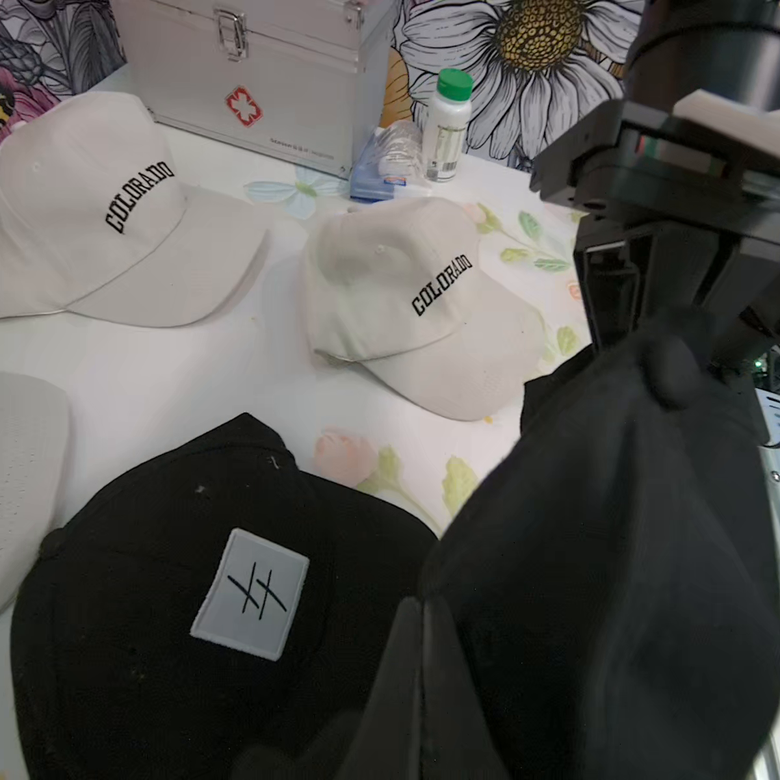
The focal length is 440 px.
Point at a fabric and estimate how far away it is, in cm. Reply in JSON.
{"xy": [139, 700], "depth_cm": 19.5}
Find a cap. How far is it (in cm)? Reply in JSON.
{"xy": [91, 234], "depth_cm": 36.3}
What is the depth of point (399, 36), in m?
0.581
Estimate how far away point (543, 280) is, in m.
0.490
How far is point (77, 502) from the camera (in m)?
0.287
